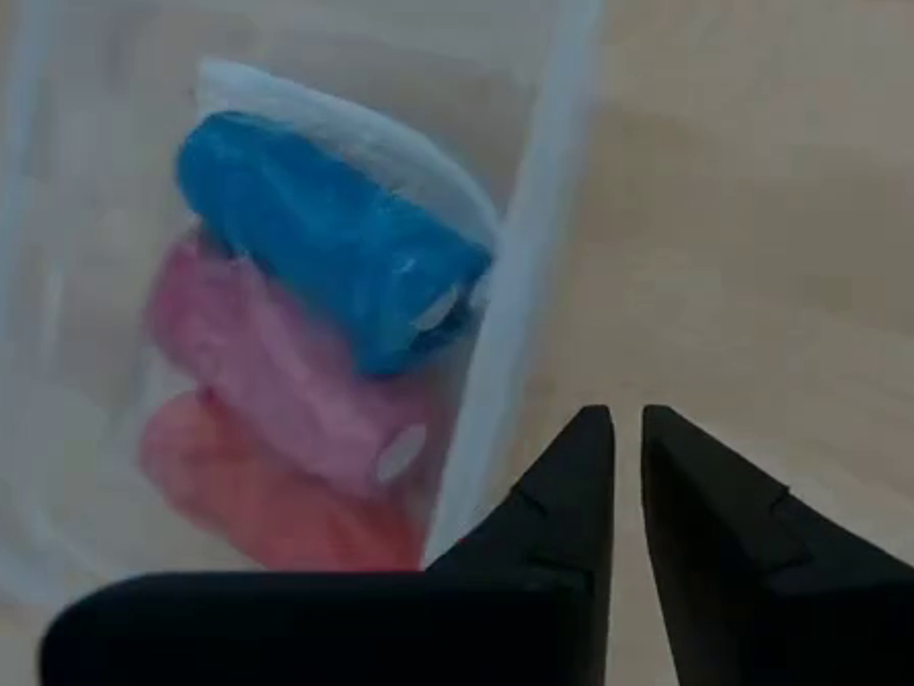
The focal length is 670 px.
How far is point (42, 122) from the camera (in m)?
0.30
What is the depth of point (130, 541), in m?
0.29
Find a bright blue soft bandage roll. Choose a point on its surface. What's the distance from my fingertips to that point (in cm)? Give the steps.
Where the fingertips would meet: at (624, 434), depth ~ 10.9 cm
Bright blue soft bandage roll: at (362, 253), depth ~ 20.8 cm
Ahead = object depth - fingertip depth = 20.8 - 10.9 = 9.9 cm
Right of the fingertips ~ -7.2 cm
Down from the fingertips ~ -3.9 cm
Straight-line distance = sqrt(ahead**2 + right**2 + down**2) = sqrt(9.9**2 + (-7.2)**2 + (-3.9)**2) = 12.8 cm
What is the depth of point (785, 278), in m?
0.20
